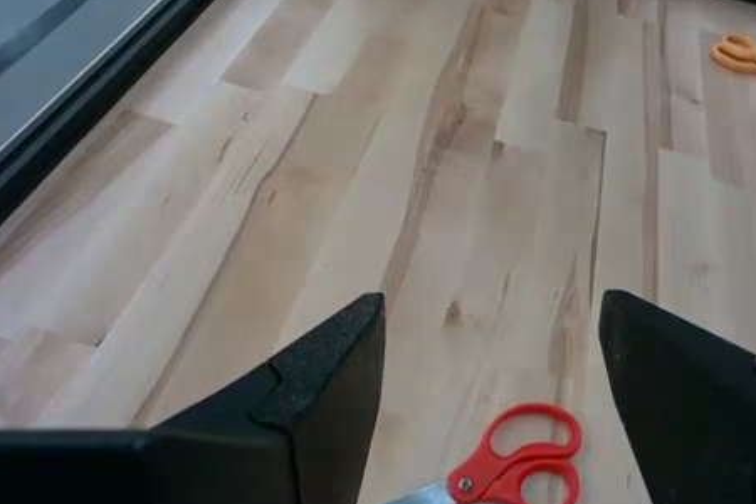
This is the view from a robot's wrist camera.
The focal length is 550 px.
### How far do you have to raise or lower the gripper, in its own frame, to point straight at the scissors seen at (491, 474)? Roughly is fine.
Should be 16 centimetres down.

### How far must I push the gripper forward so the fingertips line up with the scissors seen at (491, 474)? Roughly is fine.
12 centimetres or so.

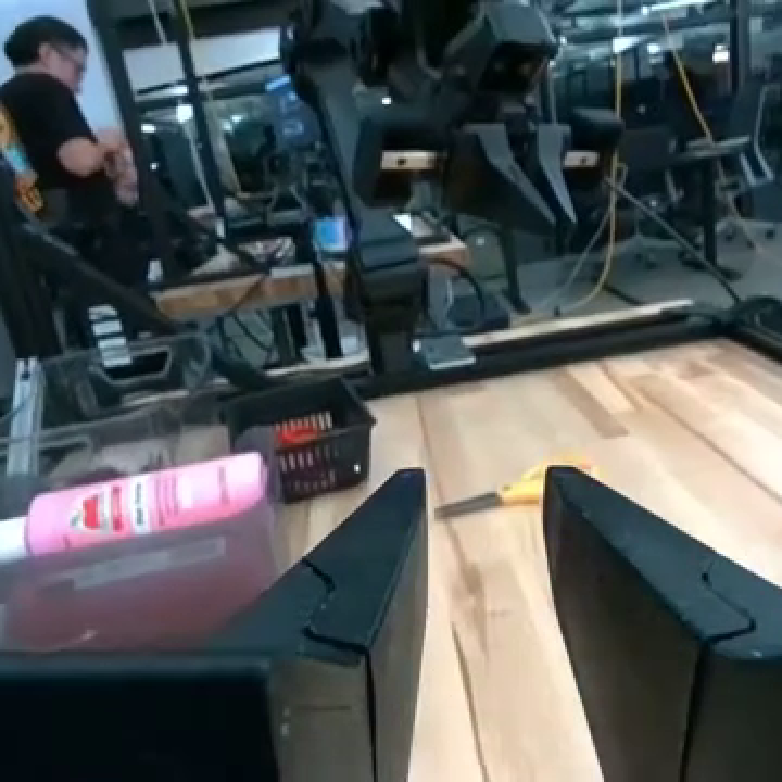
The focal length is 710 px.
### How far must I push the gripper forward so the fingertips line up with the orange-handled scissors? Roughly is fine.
37 centimetres or so.

